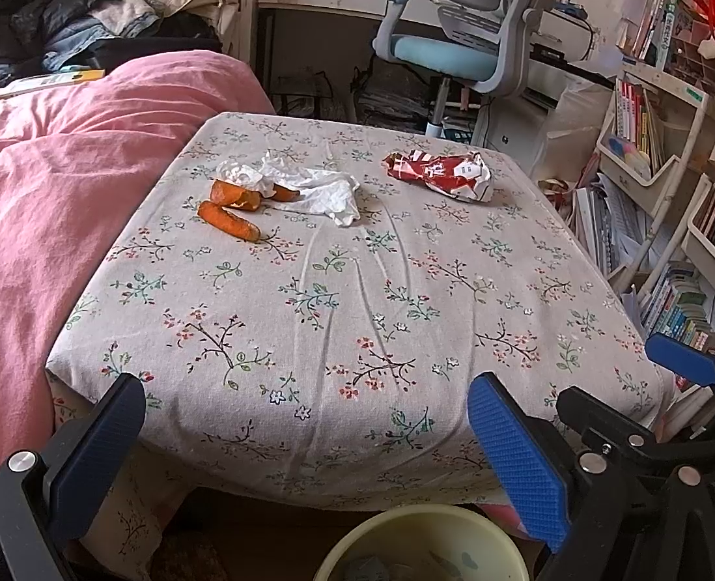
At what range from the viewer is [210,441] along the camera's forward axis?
0.756 ft

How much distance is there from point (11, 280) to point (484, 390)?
31.3 centimetres

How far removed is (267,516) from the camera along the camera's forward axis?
51.9 cm

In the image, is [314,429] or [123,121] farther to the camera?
[123,121]

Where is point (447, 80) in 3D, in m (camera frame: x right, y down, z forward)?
(0.279, -0.604, 1.043)

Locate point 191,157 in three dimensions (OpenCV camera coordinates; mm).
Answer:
(-193, -156, 425)

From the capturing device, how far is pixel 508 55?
77.8 centimetres

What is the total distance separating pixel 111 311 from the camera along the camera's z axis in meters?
0.24

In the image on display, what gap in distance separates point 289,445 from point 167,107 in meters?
0.48

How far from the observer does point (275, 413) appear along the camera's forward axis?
224 mm

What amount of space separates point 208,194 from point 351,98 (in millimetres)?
1360

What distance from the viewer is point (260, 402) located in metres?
0.22

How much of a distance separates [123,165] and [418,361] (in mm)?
352

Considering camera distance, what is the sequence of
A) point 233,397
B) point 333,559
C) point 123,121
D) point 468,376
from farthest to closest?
point 123,121 → point 333,559 → point 468,376 → point 233,397

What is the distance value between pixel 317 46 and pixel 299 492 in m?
1.71

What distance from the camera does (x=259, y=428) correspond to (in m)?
0.23

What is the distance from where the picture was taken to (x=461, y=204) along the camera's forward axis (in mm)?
460

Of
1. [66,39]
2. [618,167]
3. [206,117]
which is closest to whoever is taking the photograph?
[206,117]

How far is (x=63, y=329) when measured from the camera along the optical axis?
0.22m

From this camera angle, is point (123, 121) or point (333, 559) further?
point (123, 121)

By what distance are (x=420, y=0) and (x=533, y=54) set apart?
45.1 centimetres

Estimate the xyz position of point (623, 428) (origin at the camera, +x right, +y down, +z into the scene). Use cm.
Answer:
(10.7, 5.5, 12.7)

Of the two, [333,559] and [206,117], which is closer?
[333,559]
